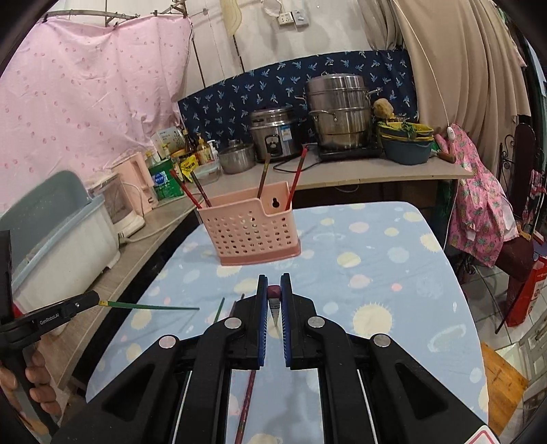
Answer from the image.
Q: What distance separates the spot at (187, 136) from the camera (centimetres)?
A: 108.0
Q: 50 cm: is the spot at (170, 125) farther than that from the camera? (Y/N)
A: Y
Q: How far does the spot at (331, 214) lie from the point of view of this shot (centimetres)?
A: 54.7
